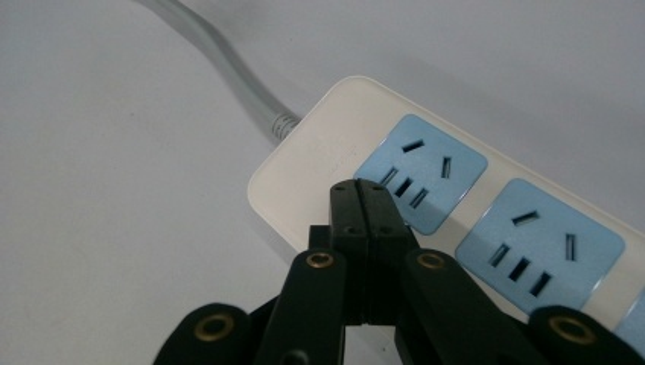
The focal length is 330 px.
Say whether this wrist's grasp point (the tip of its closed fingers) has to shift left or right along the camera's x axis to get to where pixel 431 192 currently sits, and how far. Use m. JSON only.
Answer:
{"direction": "right", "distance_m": 0.027}

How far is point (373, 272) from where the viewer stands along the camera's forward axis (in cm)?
7.5

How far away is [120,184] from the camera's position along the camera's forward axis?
181 millimetres

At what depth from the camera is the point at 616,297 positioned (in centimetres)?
8.7

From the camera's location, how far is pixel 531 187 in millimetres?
102

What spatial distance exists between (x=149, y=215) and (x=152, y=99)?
73 mm

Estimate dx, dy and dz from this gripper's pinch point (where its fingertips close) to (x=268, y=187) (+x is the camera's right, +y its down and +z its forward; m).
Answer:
(-0.029, -0.004, 0.014)

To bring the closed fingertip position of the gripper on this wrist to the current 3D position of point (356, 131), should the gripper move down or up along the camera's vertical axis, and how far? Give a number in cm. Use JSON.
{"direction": "up", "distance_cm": 2.6}

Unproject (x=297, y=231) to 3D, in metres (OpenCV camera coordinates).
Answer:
(-0.009, 0.018, 0.117)

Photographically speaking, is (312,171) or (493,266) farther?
(312,171)

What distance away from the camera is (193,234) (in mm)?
158

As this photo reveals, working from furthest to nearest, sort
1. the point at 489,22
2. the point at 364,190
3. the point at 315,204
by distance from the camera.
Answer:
1. the point at 489,22
2. the point at 315,204
3. the point at 364,190

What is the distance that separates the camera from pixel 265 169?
129mm

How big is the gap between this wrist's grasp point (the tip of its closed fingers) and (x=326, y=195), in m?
0.010

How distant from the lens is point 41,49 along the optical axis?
24.6 cm

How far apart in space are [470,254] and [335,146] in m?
0.059

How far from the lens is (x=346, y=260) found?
70mm

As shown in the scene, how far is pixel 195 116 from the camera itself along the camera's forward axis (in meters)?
0.184

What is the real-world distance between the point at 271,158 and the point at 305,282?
7.5 cm

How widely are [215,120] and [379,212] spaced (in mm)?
129

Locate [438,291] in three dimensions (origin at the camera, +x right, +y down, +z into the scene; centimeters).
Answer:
(2.2, 2.0, 6.1)

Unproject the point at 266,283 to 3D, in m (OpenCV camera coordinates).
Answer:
(-0.023, 0.043, 0.141)

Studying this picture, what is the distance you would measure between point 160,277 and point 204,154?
64 mm

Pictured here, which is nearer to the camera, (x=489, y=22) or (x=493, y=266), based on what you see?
(x=493, y=266)

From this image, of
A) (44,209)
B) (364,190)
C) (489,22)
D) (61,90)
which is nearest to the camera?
(364,190)
